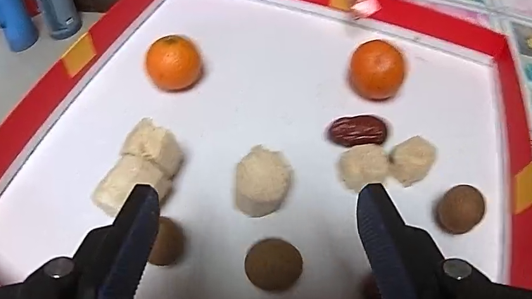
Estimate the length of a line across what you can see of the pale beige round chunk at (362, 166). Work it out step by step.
Real size ≈ 2.4 cm
Opposite edges: (339, 175), (387, 157)
Size in pixels = √((387 − 339)² + (175 − 157)²) = 51 px
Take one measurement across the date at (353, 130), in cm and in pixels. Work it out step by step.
Real size ≈ 3.1 cm
Opposite edges: (326, 132), (387, 128)
Size in pixels = √((387 − 326)² + (132 − 128)²) = 61 px
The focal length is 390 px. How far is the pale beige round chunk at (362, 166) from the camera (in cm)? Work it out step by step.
Depth = focal length × real size / size in pixels = 390 × 2.4 / 51 = 18.4 cm
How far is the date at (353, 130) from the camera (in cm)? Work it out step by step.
Depth = focal length × real size / size in pixels = 390 × 3.1 / 61 = 19.8 cm
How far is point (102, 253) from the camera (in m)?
0.080
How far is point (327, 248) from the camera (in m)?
0.159
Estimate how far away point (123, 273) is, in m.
0.081
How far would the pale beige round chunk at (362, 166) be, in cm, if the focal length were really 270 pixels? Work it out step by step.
Depth = focal length × real size / size in pixels = 270 × 2.4 / 51 = 12.7 cm
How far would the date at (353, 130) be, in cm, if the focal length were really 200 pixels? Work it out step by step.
Depth = focal length × real size / size in pixels = 200 × 3.1 / 61 = 10.2 cm
